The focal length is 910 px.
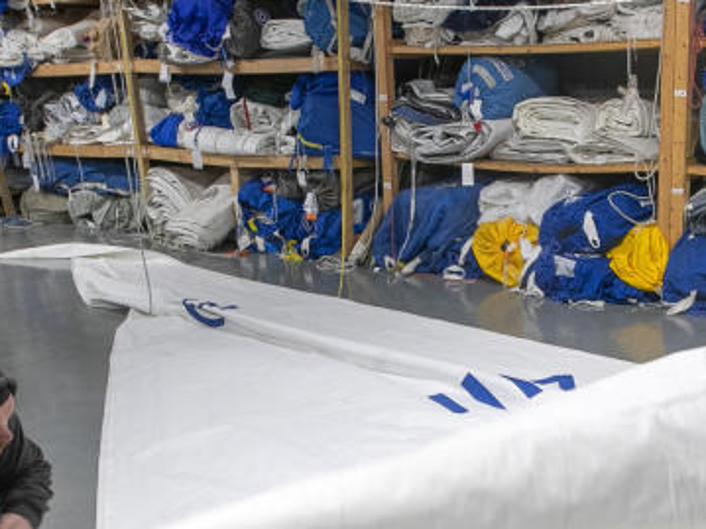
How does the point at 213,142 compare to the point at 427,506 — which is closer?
the point at 427,506

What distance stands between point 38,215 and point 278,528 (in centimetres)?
733

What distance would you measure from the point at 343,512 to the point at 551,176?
3.64 metres

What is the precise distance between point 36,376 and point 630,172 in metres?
2.92

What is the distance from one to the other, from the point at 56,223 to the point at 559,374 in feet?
19.6

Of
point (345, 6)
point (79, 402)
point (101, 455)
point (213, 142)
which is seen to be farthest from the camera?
point (213, 142)

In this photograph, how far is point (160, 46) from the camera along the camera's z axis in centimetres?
683

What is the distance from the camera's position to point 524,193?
5.05 meters

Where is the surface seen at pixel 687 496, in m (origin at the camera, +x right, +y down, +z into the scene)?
(0.70, 0.48, 1.78)

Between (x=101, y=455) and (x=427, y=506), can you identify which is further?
(x=101, y=455)

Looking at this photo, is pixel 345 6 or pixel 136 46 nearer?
pixel 345 6

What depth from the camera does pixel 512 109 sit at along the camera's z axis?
5.03 m

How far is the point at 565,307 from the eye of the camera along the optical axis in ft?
14.6

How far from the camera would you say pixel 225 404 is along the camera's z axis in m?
3.35

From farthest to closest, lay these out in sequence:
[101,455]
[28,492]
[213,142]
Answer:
[213,142] → [101,455] → [28,492]

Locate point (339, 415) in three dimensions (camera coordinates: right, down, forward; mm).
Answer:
(-33, 518, 3132)

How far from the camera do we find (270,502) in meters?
1.63

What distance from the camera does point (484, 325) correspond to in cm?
426

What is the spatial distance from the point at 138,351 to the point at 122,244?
310cm

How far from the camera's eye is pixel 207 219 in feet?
21.4

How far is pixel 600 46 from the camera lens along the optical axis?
14.9 feet

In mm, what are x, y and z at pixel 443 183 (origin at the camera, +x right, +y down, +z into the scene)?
(568, -478, 5541)

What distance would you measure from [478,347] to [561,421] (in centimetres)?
191
